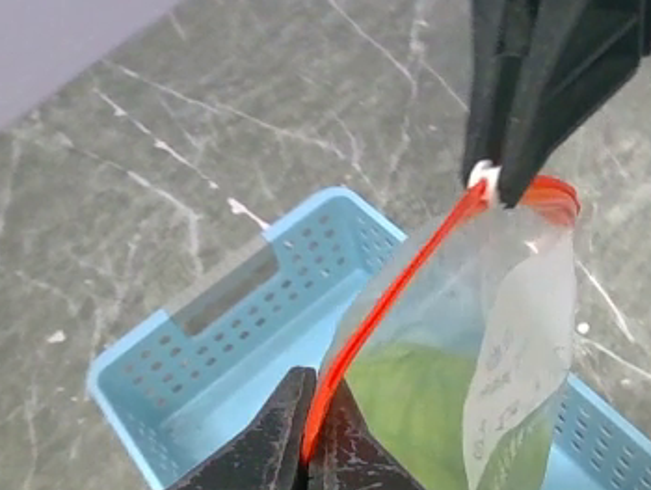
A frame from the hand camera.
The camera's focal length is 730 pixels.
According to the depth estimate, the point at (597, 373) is 46.1 centimetres from the camera.
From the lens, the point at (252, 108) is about 68.8 centimetres away.
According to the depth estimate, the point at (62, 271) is 61.9 centimetres from the camera.
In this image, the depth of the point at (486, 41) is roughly 24.8 centimetres.
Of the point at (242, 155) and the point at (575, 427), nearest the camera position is the point at (575, 427).
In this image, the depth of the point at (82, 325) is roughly 57.9 centimetres.
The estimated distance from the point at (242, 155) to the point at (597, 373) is 35.3 centimetres.
